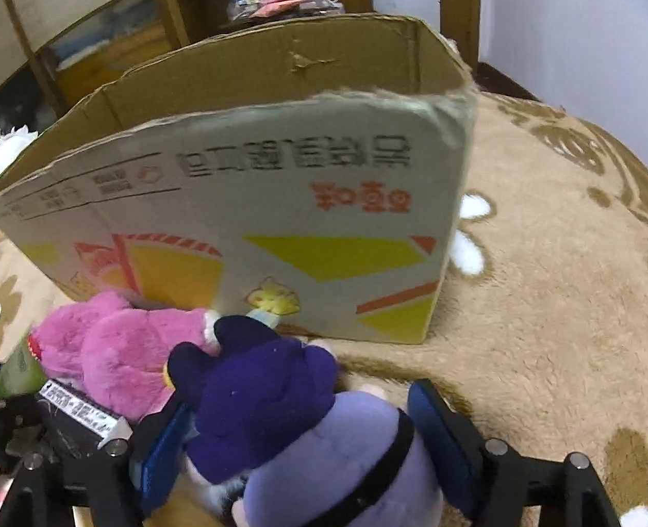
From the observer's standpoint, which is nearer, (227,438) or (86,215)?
(227,438)

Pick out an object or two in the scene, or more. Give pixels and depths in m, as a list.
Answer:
- cardboard box [256, 203]: 0.084 m
- purple plush [324, 477]: 0.069 m

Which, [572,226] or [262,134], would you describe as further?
[572,226]

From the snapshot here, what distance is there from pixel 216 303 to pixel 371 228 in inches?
3.37

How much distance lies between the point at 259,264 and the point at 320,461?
0.219ft

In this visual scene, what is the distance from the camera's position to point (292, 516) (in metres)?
0.063

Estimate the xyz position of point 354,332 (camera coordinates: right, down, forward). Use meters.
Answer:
(0.013, 0.030, 0.135)

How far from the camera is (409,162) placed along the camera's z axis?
0.066 m

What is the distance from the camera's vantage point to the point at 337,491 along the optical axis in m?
0.066

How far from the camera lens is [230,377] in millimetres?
82

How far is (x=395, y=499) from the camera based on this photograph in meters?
0.066

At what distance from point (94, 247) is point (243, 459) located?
0.111 metres

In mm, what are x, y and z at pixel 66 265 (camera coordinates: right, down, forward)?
(-145, -3, 137)

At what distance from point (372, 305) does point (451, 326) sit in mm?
49

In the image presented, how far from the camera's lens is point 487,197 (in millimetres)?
190

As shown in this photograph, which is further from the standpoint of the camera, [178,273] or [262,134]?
[178,273]

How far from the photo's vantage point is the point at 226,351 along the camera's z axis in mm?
95

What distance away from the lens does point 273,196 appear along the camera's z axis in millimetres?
82
